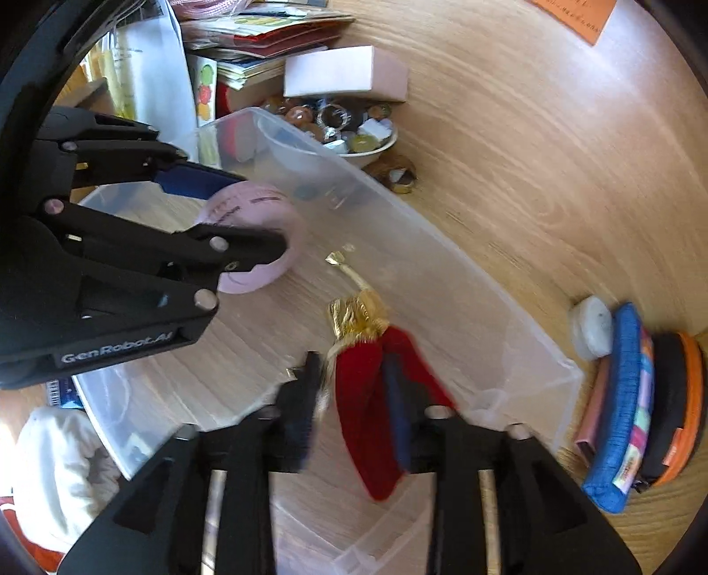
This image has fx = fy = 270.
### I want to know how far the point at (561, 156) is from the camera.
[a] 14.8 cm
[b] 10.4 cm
a

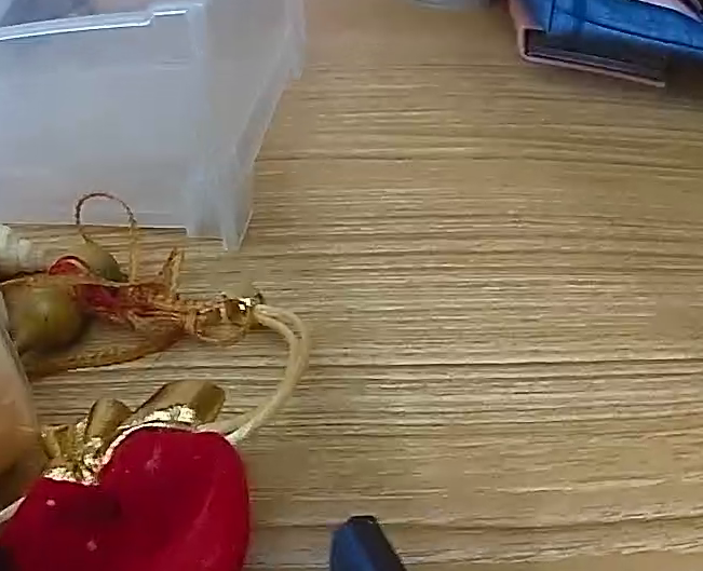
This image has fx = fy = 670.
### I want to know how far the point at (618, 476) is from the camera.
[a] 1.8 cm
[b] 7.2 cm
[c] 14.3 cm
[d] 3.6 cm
c

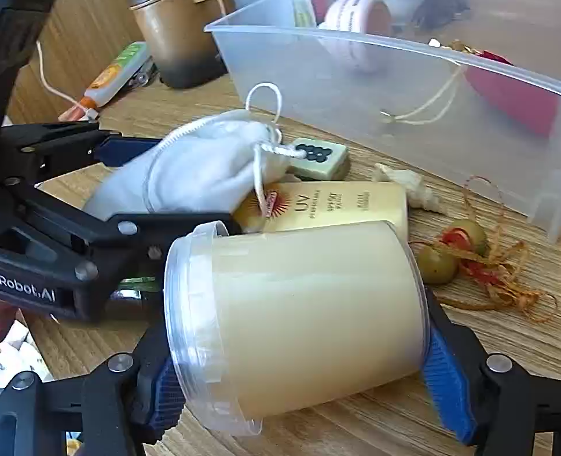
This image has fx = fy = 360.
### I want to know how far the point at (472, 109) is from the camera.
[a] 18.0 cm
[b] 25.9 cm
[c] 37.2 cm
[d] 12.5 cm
d

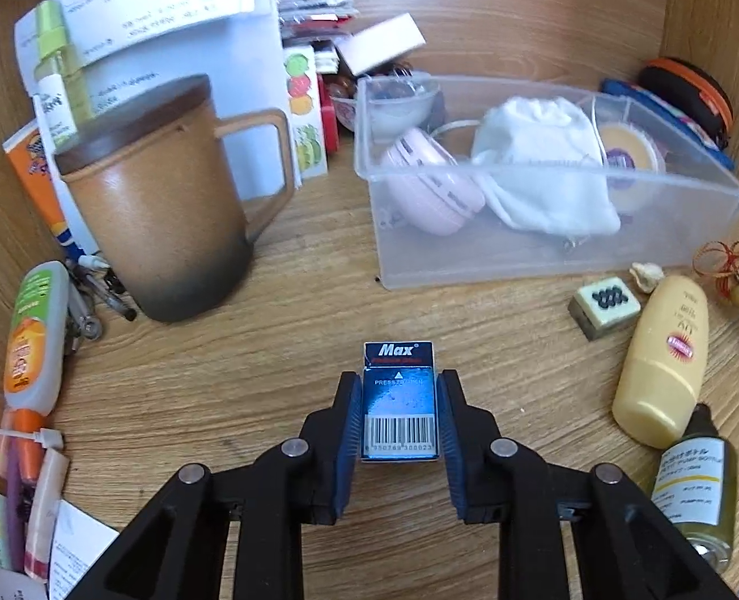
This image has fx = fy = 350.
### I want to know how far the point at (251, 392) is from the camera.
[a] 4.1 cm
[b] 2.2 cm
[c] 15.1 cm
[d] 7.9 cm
c

